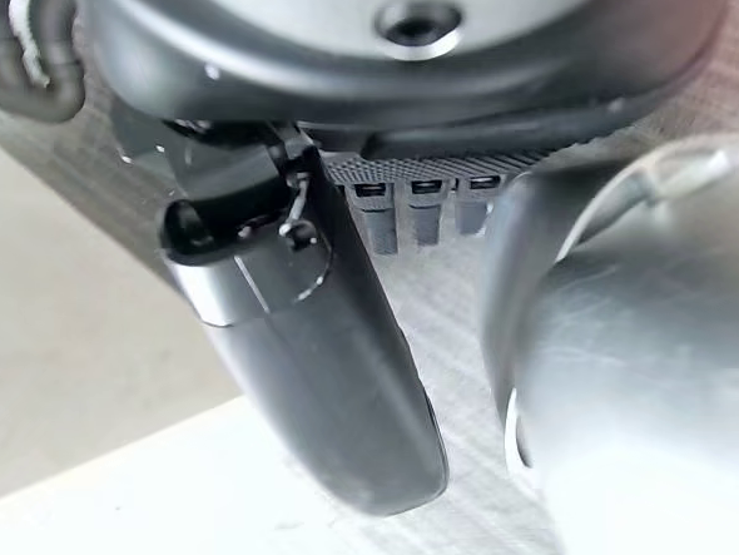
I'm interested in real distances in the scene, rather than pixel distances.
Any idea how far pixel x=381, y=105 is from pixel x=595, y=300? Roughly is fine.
6 cm
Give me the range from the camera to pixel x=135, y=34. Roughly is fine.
4 cm
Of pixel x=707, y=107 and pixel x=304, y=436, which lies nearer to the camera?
Pixel x=304, y=436
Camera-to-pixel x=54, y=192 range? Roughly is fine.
78 cm
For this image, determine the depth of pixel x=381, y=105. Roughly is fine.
5 cm
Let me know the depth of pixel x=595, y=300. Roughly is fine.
8 cm
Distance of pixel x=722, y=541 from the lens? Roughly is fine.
6 cm
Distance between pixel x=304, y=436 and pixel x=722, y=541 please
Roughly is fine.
8 cm
